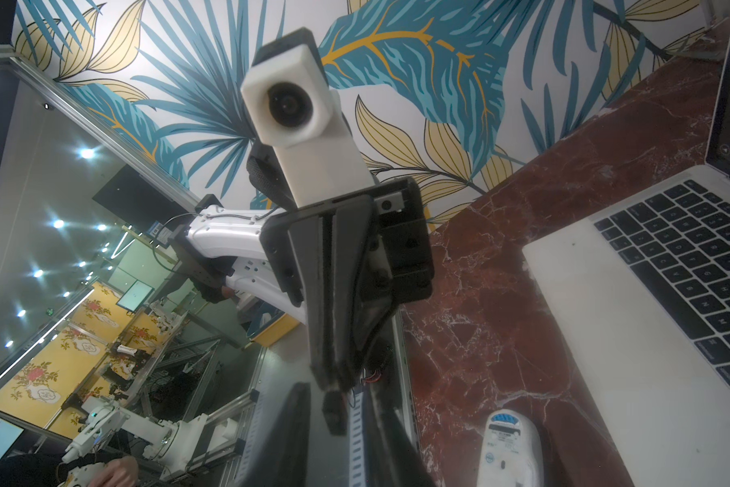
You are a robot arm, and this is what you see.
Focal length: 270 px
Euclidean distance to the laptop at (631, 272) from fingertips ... 425 millimeters
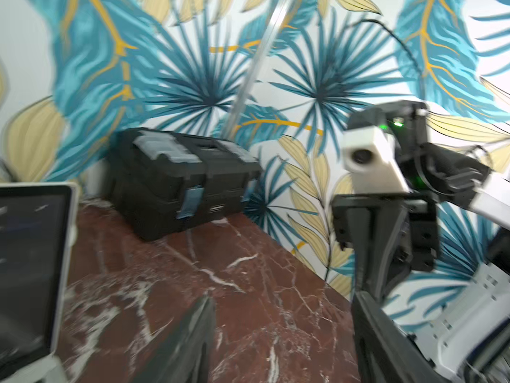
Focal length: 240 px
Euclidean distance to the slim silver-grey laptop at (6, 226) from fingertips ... 308 millimeters
